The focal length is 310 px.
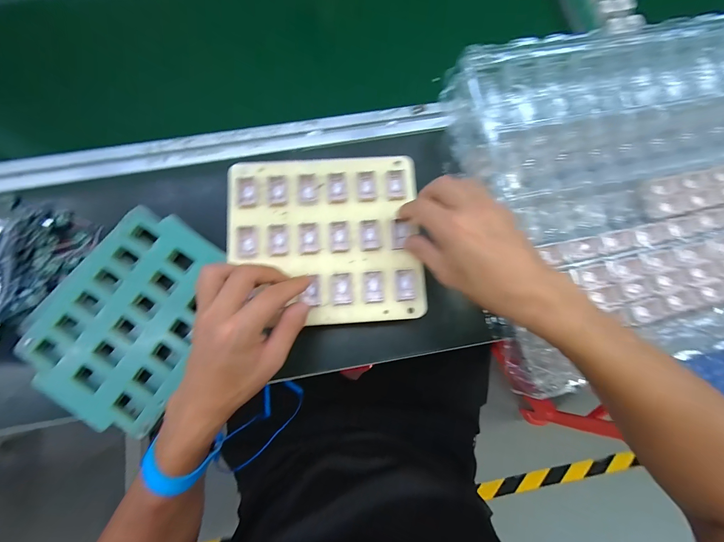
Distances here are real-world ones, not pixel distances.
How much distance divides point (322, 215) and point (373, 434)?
1.046ft

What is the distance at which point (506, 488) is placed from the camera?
3.306ft

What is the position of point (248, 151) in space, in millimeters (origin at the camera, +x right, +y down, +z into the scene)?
(-155, -163, 421)

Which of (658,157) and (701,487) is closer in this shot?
(701,487)

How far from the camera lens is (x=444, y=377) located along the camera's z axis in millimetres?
499

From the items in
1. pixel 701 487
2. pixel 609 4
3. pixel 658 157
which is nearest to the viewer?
pixel 701 487

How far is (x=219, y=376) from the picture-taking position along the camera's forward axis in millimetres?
235

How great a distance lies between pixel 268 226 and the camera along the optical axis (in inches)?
12.53

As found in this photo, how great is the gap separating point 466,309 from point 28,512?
65.20 inches

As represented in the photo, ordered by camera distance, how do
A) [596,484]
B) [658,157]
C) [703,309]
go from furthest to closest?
[596,484] > [658,157] > [703,309]

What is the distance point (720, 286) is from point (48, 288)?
0.768 meters

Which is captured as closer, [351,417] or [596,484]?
[351,417]

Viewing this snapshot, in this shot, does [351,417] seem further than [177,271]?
Yes

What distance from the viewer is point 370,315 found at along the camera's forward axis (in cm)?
31.2

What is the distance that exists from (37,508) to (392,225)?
1.659 m

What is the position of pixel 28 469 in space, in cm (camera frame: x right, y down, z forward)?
(-109.7, 65.3, 101.5)

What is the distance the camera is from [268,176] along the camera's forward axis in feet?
1.085

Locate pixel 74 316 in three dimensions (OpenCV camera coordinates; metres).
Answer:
(-0.340, 0.054, 0.365)

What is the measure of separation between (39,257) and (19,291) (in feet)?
0.144

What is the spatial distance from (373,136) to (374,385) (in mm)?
392

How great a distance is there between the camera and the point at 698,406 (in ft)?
0.655

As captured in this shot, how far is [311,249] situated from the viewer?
1.059 feet

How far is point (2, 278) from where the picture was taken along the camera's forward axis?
0.356 m
